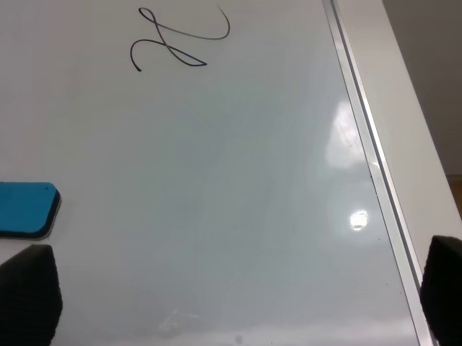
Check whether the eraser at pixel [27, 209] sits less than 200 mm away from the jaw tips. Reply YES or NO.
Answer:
NO
